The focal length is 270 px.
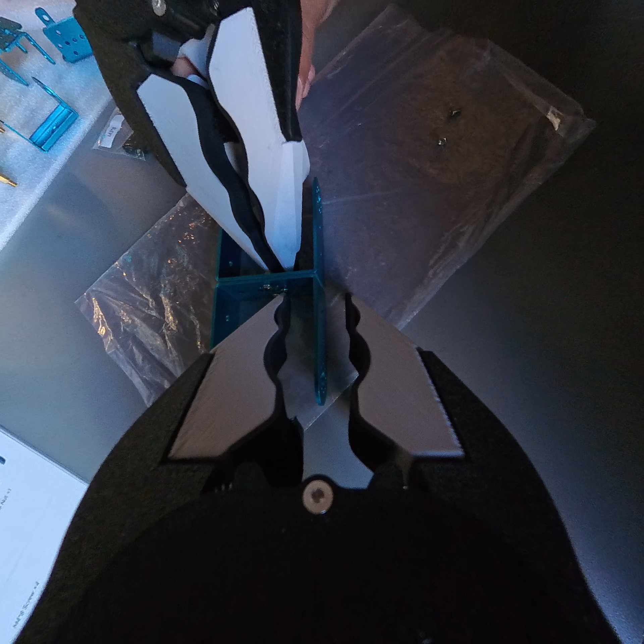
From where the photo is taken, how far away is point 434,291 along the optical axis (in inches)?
5.89

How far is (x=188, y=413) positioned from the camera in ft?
0.236

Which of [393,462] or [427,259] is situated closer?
[393,462]

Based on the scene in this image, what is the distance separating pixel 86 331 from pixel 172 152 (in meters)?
0.135

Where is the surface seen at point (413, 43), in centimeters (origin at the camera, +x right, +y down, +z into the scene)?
(6.4, -19.7, 19.1)

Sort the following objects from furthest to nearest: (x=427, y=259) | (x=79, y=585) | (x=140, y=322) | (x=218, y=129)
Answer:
(x=140, y=322) → (x=427, y=259) → (x=218, y=129) → (x=79, y=585)

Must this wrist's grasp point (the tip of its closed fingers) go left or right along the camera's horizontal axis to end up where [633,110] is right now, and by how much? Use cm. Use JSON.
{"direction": "right", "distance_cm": 17.7}

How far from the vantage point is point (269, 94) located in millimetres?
104

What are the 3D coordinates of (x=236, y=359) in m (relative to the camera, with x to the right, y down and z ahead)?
(-0.028, 0.012, 0.090)

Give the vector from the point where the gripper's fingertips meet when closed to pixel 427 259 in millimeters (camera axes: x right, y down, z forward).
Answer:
(60, -22, 2)

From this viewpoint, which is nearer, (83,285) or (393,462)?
(393,462)

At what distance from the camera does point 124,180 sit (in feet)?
0.684

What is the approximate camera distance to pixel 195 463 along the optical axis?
2.41 inches

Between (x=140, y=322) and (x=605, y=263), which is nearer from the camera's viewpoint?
(x=605, y=263)

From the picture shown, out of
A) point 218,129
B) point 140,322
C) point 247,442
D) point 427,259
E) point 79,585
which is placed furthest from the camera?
point 140,322

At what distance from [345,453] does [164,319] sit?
0.138 meters

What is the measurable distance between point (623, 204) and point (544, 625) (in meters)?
0.196

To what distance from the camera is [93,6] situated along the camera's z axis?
10.3 centimetres

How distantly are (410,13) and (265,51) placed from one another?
184mm

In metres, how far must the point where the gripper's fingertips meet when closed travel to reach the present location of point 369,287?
0.028

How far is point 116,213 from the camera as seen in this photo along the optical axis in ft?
0.665

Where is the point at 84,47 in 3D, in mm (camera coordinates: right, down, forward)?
(-211, -243, 240)

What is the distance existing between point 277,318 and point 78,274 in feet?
0.591

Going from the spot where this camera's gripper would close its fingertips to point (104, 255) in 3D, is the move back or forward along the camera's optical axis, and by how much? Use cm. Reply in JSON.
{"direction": "forward", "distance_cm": 4.2}

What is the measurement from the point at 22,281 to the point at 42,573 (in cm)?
19.0

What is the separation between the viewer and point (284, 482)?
0.139 m

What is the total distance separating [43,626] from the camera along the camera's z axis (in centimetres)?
4.0
